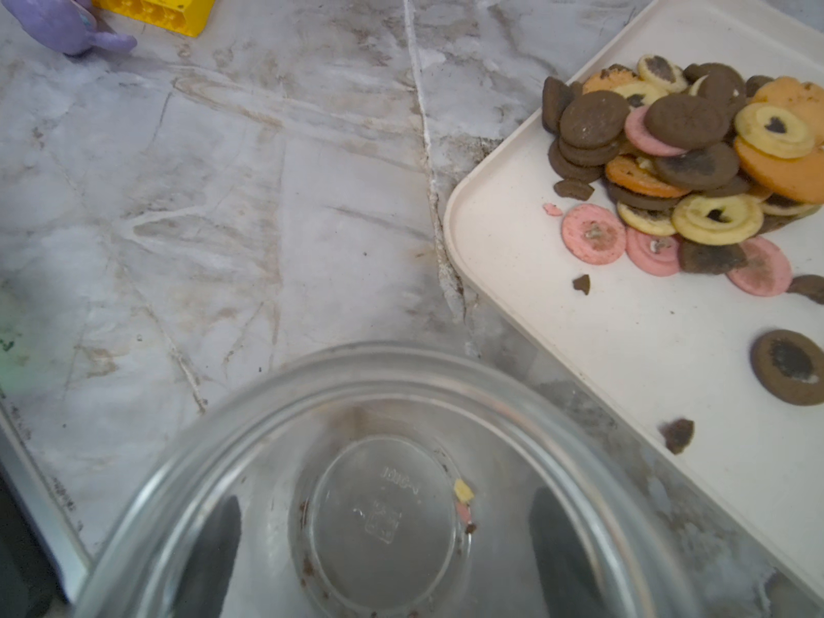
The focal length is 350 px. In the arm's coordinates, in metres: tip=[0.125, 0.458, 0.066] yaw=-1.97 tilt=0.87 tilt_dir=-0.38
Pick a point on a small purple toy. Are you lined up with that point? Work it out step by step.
Small purple toy: at (58, 22)
Going straight down, the gripper lands at: (390, 492)
Offset right in the picture ≈ -0.191 m
Offset up in the picture ≈ 0.226 m
Picture right, in the arm's axes = (cos(yaw), sin(yaw)) = (cos(-1.97), sin(-1.97)) = (-0.389, -0.921)
Picture up, in the arm's axes = (-sin(yaw), cos(yaw)) = (0.921, -0.389)
Move = offset right × picture right + offset up × picture up = -0.191 × (-0.389, -0.921) + 0.226 × (0.921, -0.389) = (0.282, 0.088) m
Goal = tip + move = (0.125, 0.458) + (0.282, 0.088) = (0.407, 0.546) m
Distance to move = √(0.282² + 0.088²) = 0.295 m
Lined up (within 0.02 m)? 0.295 ≥ 0.02, so no
